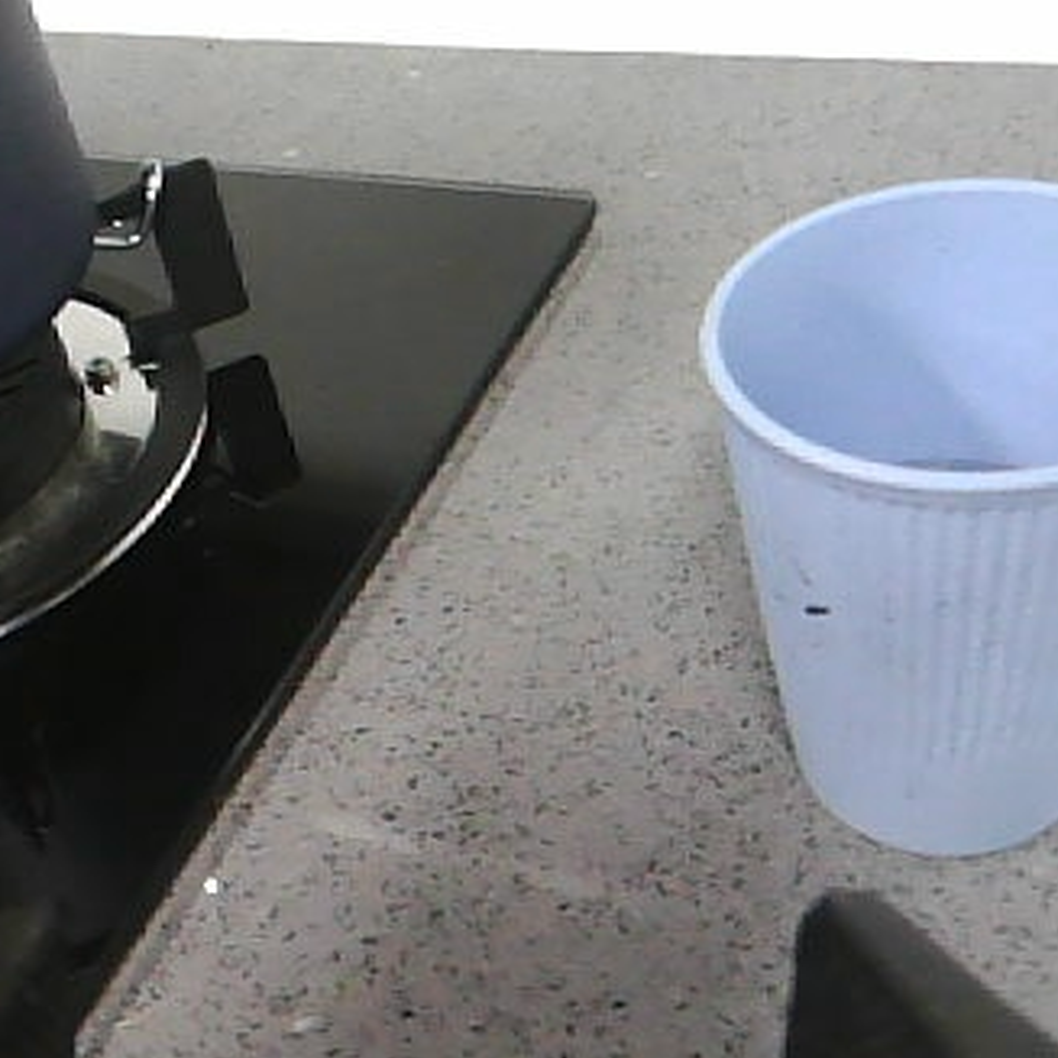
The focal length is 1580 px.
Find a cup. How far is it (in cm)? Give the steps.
Pixel: (978, 376)
Edges: (805, 776), (1039, 183)
Size in pixels = √((1039 - 805)² + (776 - 183)²) = 637 px
Physical size ≈ 11.8 cm
Depth = focal length · physical size / size in pixels = 1580 · 11.8 / 637 = 29.3 cm
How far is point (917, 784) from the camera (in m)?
0.288
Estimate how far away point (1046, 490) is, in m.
0.224
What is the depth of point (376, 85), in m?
0.588
